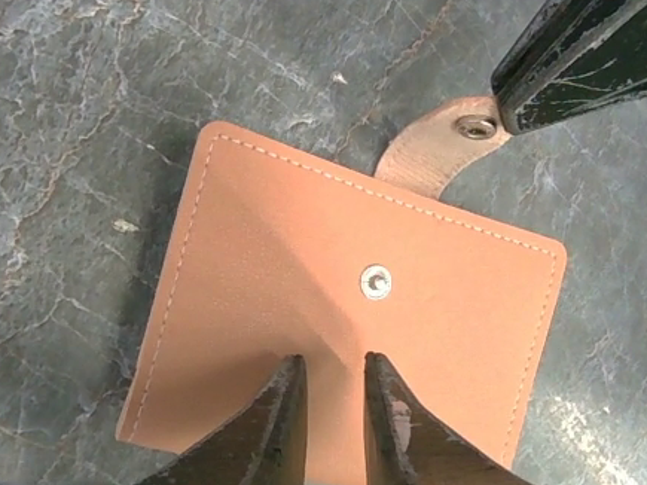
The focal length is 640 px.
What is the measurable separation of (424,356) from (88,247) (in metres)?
0.086

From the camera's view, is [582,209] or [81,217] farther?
[582,209]

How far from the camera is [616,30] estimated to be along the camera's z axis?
125mm

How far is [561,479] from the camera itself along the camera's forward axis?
207 millimetres

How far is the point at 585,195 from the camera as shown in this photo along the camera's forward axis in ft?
0.730

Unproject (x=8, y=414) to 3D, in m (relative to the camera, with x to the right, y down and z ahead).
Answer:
(-0.069, 0.038, 0.139)

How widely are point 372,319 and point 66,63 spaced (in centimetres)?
9.4

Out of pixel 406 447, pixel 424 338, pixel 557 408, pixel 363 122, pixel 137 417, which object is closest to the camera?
pixel 406 447

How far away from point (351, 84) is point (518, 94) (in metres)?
0.056

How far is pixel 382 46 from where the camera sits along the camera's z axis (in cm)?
19.1

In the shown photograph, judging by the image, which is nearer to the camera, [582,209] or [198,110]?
[198,110]

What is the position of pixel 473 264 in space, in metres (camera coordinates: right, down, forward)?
(0.039, 0.006, 0.167)

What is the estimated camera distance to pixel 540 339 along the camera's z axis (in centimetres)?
17.2

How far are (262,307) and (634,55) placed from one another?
0.318ft

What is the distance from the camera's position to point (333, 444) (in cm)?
15.8

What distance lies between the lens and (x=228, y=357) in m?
0.148

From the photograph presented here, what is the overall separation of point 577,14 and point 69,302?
125 mm

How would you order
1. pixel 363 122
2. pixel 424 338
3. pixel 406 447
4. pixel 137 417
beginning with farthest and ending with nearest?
pixel 363 122 > pixel 424 338 > pixel 137 417 > pixel 406 447

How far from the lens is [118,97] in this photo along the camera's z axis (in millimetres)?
157

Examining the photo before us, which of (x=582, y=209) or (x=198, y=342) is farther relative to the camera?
(x=582, y=209)

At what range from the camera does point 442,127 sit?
0.166m

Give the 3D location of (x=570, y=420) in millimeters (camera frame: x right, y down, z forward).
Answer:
(84, 60, 211)
